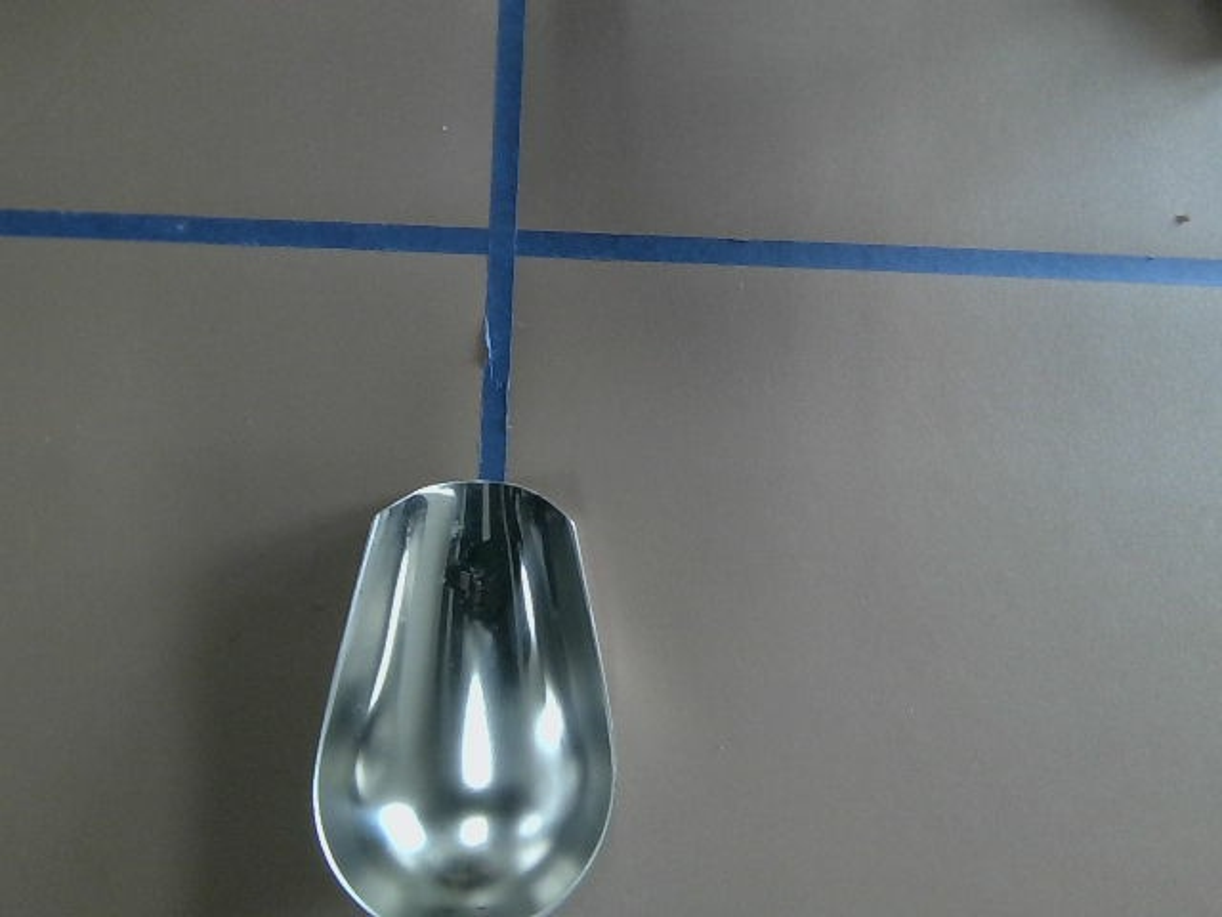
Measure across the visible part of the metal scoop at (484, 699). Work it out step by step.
True span ≈ 9.4 cm
Edge pixels: (329, 699), (606, 699)
Span in the image = 606 - 329 = 277 px
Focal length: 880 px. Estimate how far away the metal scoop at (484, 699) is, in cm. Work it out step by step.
Depth = focal length × true span / span in the image = 880 × 9.4 / 277 = 29.9 cm
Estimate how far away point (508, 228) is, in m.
0.330
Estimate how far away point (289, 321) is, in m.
0.327
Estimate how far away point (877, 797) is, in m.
0.331
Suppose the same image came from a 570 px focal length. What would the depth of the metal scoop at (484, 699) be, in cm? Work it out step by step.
Depth = focal length × true span / span in the image = 570 × 9.4 / 277 = 19.3 cm
